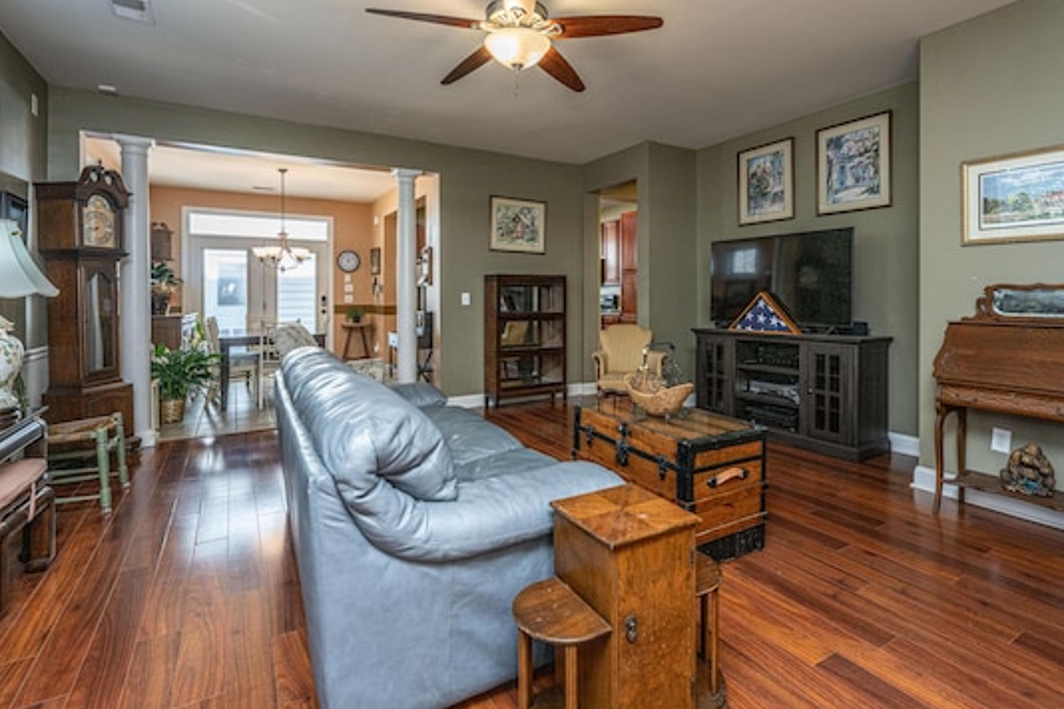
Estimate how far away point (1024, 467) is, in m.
2.640
